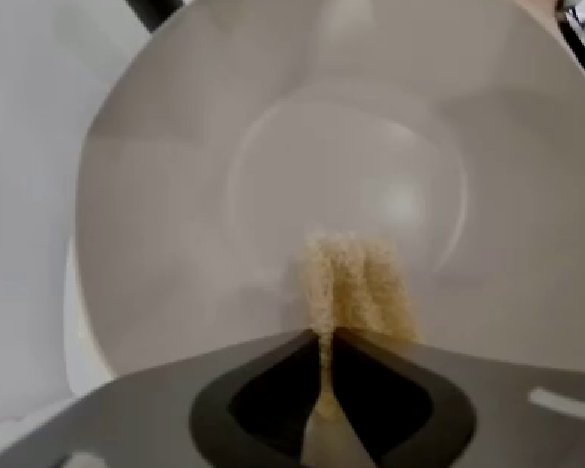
- depth at the spot at pixel (512, 167) (millimetres): 119
- the spot at pixel (489, 305) → the spot at pixel (512, 167) length (millimetres): 104
- the spot at pixel (302, 213) camera range (millimetres): 160
- depth to the spot at pixel (321, 336) (millimetres): 100
- the spot at pixel (339, 180) camera distance (millimetres): 161
- the spot at pixel (486, 111) range from camera (millimetres): 126
- the spot at pixel (489, 305) observed depth (millimetres): 110
